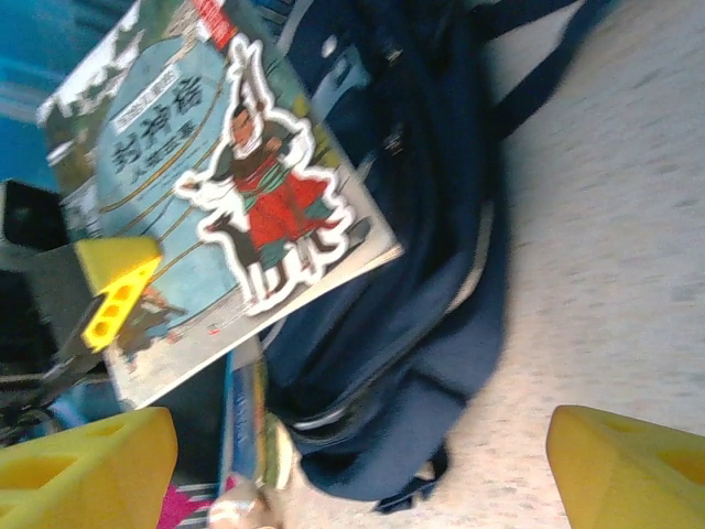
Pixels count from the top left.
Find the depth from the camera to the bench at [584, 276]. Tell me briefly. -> Depth: 20.3 centimetres.
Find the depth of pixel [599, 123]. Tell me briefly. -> Depth: 20.6 centimetres.
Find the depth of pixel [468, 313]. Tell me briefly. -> Depth: 23.0 centimetres.
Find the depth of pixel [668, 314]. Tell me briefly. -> Depth: 16.9 centimetres.
